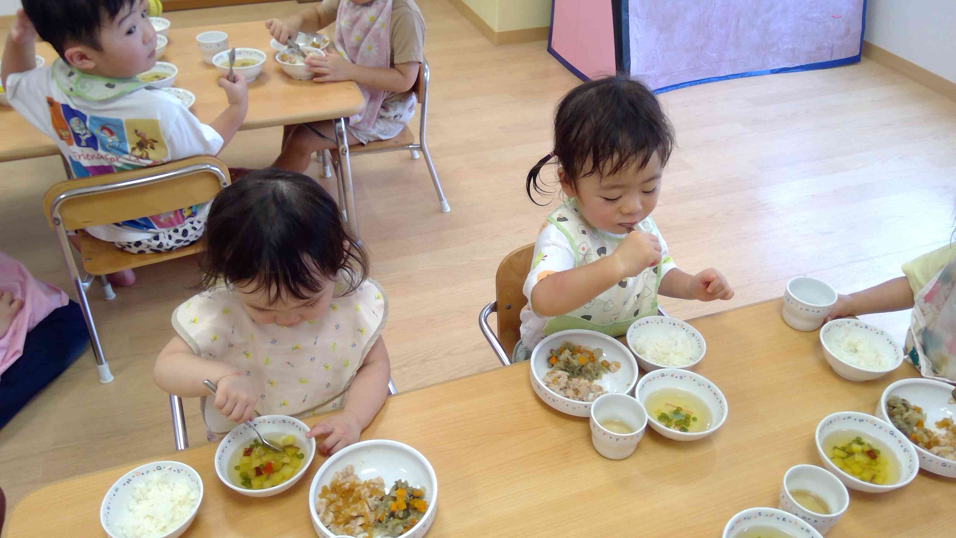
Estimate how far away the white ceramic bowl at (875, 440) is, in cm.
93.6
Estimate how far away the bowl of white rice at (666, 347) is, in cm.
113.3
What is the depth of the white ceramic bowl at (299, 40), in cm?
232.2
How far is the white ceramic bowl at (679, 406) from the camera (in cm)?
102.5
